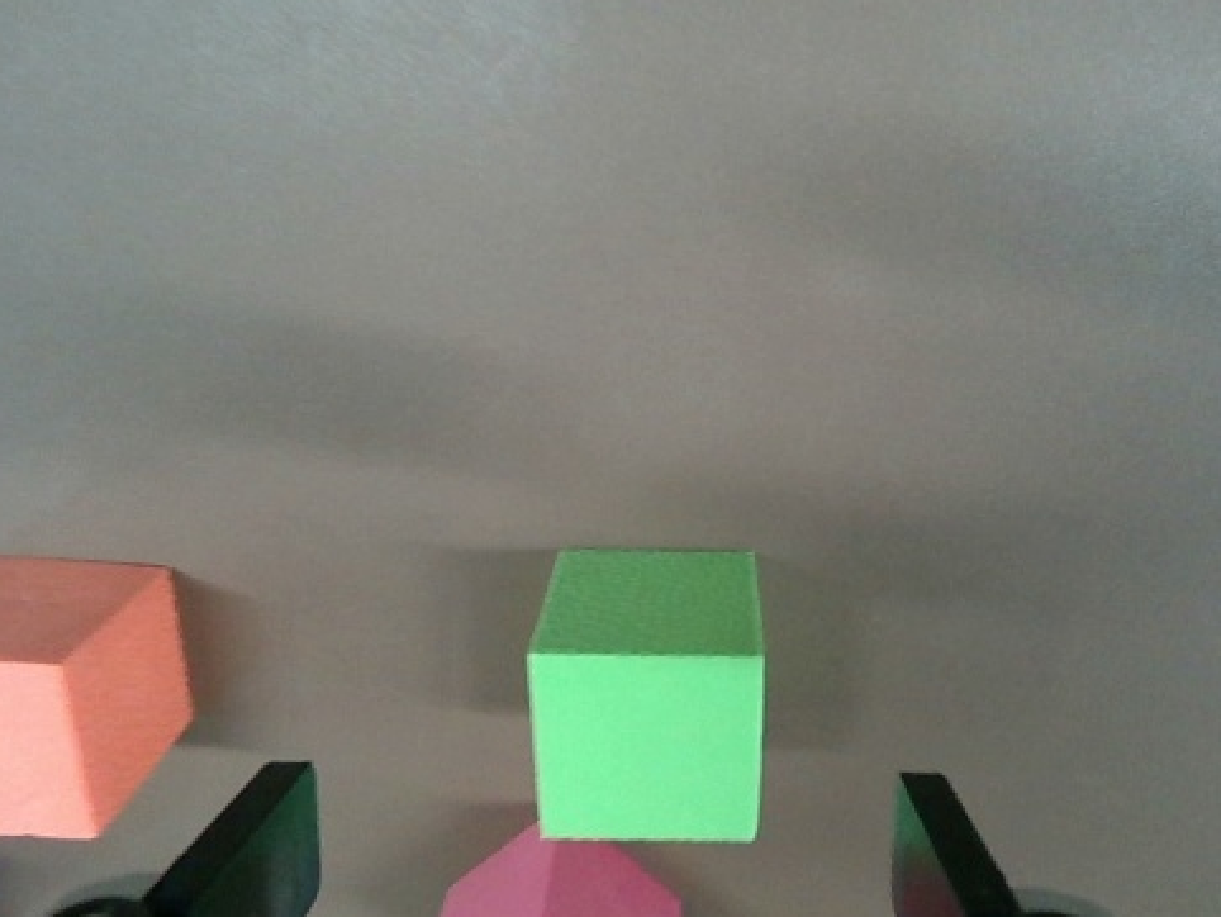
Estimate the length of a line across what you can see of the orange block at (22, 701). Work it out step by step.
Physical size ≈ 8.5 cm
Edges: (22, 558), (22, 834)
Apparent size = 834 - 558 = 276 px
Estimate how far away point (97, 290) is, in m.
0.285
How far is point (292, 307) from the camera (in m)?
0.284
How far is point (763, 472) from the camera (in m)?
0.297
